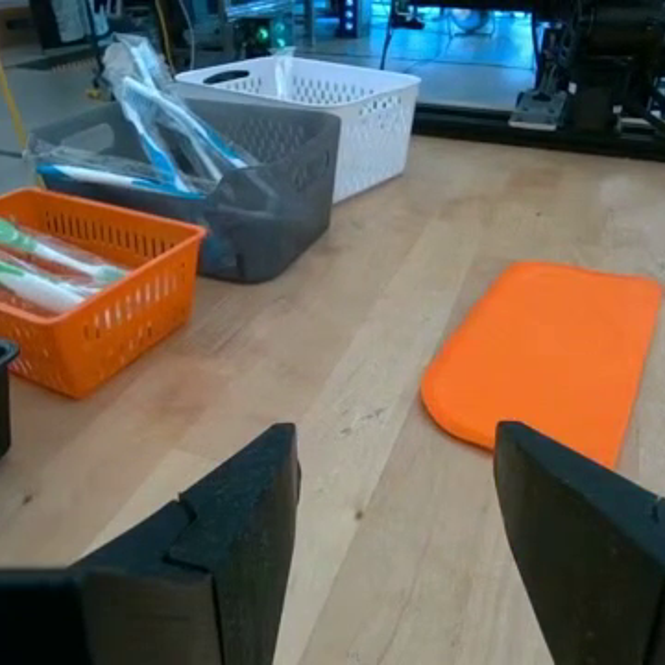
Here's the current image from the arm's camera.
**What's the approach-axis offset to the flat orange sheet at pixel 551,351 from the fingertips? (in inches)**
8.3 in.

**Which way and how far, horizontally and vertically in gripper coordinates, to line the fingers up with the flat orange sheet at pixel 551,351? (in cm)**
10.7 cm right, 6.4 cm down.

